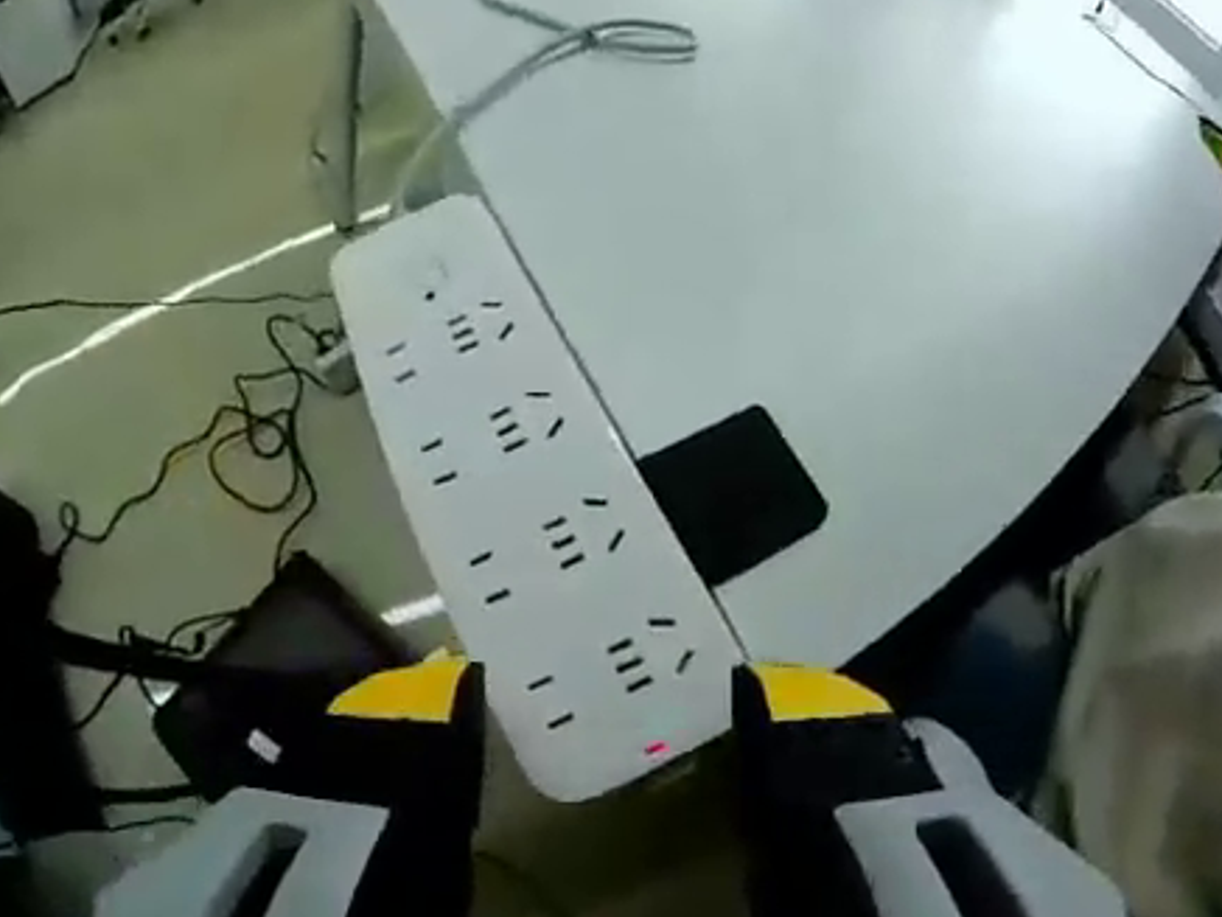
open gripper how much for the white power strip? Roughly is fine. 7 centimeters
